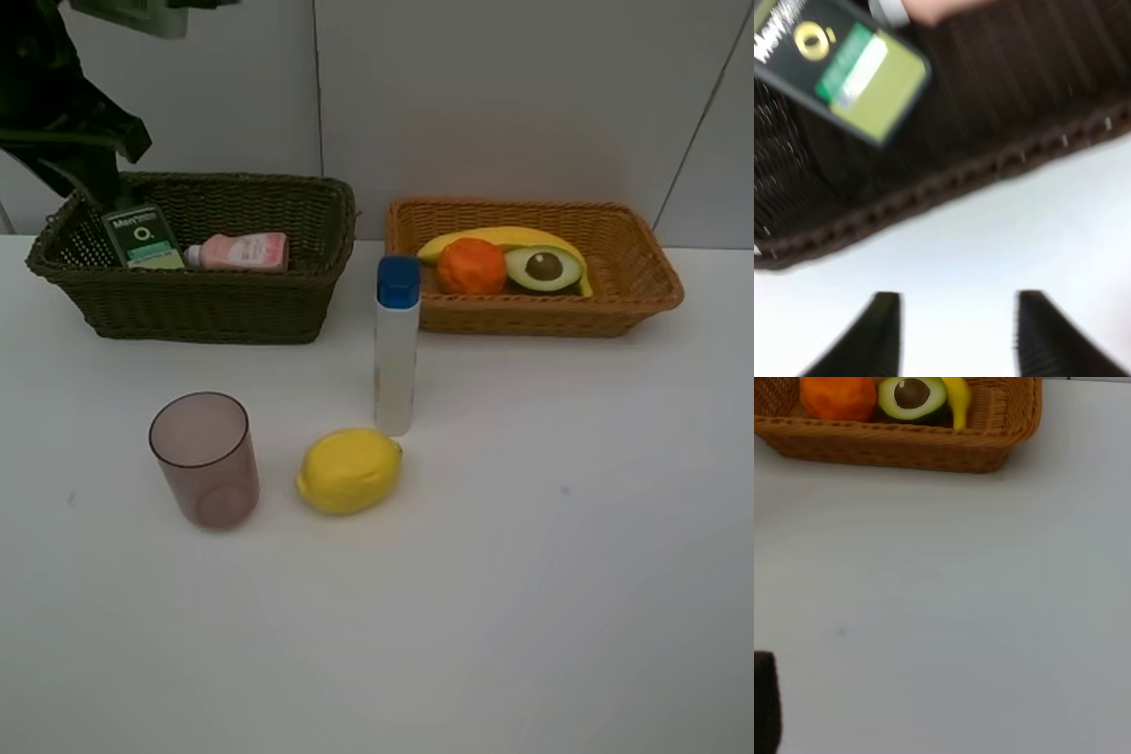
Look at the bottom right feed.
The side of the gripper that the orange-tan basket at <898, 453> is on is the left.
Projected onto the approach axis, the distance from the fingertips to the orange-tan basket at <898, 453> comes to 0.427m.
